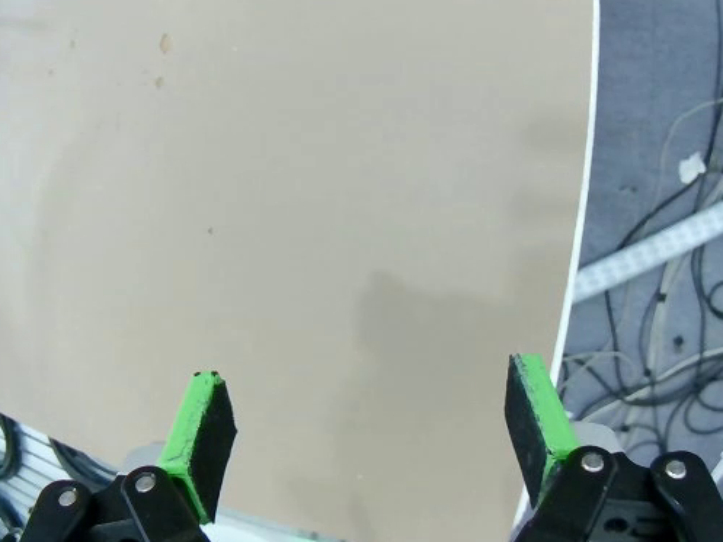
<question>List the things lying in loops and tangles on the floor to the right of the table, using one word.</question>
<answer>Cables</answer>
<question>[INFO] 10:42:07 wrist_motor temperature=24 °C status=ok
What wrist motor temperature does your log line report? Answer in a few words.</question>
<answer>24 °C</answer>
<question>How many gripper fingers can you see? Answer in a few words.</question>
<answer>Two fingers</answer>
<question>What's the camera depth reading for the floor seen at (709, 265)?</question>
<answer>~0.995 meters</answer>
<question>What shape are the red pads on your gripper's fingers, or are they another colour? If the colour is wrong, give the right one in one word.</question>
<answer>Green</answer>
